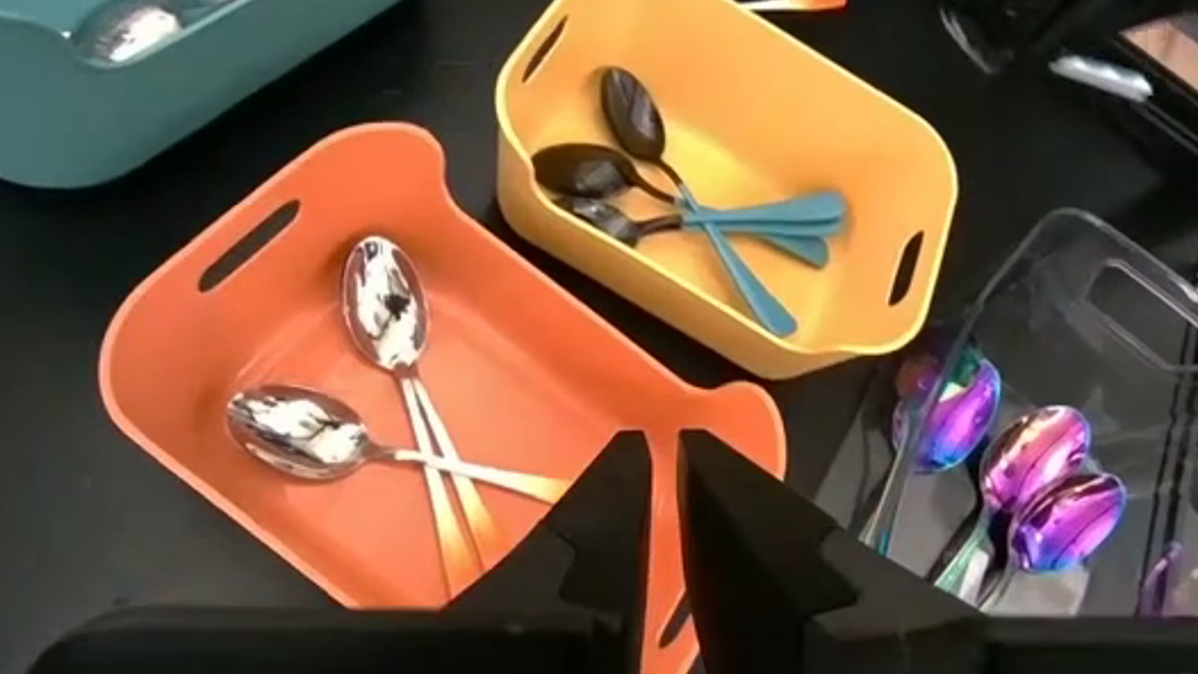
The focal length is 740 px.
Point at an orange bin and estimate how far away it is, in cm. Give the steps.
Location: (789, 130)
Endpoints: (644, 306), (805, 46)
Size in the image = sqrt((805 - 644)**2 + (306 - 46)**2) = 306 px
Real size ~ 15.1 cm
Distance from the camera = focal length * real size / size in the image = 740 * 15.1 / 306 = 36.5 cm
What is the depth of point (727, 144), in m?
0.410
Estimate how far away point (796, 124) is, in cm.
38.3
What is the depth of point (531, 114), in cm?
37.3
